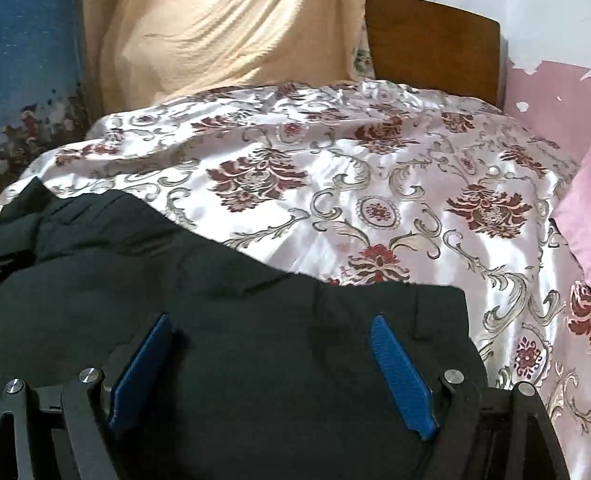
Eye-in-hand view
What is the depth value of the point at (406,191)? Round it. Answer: 43 centimeters
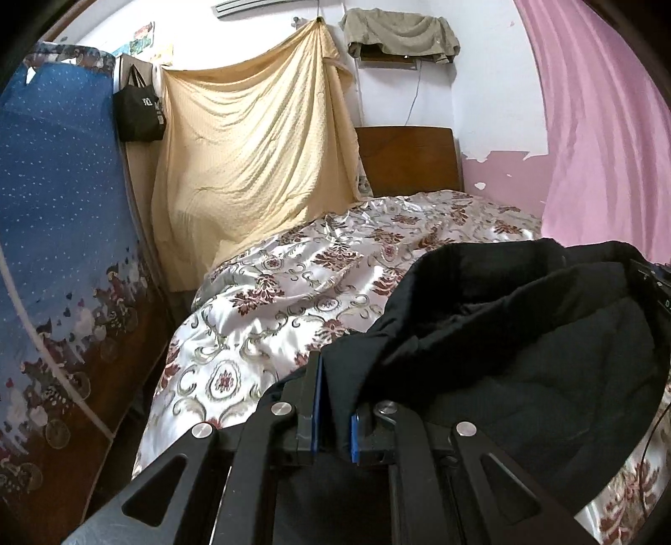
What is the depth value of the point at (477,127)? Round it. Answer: 124 centimeters
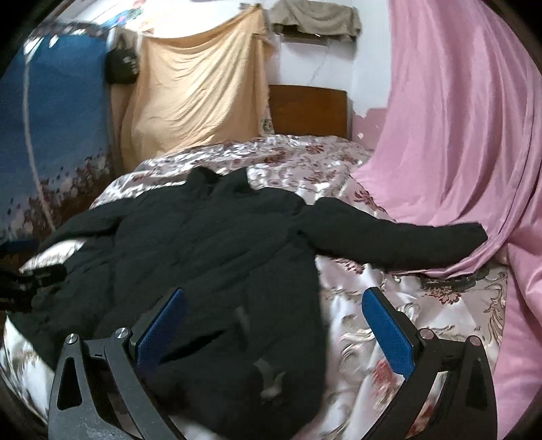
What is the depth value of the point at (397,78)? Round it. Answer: 64 centimeters
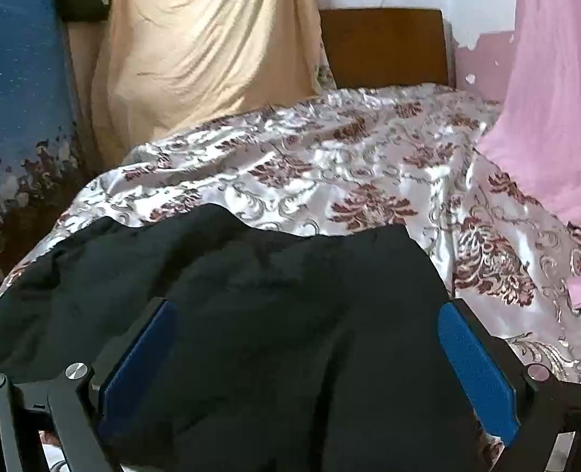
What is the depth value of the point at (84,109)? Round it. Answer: 134 centimeters
